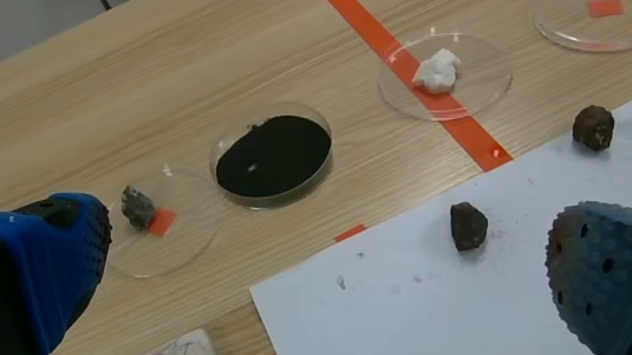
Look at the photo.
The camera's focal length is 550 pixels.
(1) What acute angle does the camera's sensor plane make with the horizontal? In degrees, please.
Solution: approximately 41°
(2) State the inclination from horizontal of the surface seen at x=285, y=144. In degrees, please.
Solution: approximately 3°
